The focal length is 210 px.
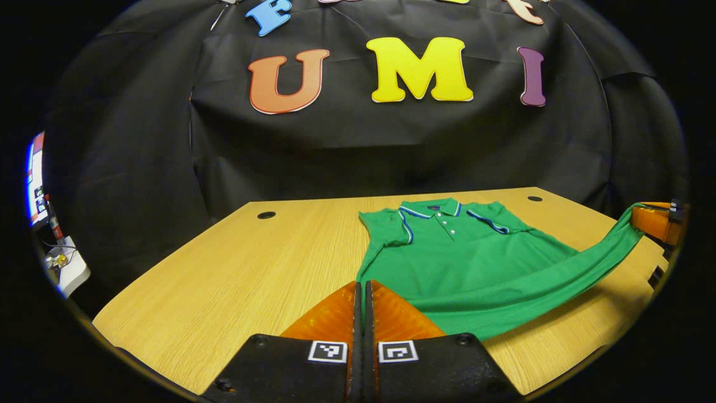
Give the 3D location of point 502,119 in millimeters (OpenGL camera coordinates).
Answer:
(505, 332, -519)

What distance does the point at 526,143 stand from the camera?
53.4cm

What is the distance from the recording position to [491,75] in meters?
0.455

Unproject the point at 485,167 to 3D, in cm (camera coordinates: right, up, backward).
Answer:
(44.8, 13.8, -59.8)

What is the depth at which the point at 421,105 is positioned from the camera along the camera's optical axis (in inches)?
21.93

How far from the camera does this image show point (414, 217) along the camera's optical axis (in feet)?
1.514

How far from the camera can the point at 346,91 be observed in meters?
0.574

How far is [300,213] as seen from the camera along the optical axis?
57.5 cm

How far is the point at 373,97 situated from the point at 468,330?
681mm

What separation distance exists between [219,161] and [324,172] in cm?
45.5

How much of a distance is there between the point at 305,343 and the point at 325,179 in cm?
63.7

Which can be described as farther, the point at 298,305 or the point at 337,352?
the point at 298,305

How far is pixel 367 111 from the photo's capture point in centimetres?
58.8

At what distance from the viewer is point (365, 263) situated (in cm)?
30.3

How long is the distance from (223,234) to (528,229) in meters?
0.736

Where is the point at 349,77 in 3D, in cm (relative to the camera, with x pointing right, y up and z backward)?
(-3.3, 47.3, -55.8)

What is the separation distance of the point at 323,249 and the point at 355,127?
0.445 meters

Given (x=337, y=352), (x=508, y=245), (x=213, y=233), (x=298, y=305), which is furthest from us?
(x=213, y=233)

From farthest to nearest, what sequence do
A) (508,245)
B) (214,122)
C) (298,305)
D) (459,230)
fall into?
(214,122)
(459,230)
(508,245)
(298,305)

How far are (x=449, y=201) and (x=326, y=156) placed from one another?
1.357 feet

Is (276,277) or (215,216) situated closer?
(276,277)

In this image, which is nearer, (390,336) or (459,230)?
(390,336)

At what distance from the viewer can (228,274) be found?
290 mm
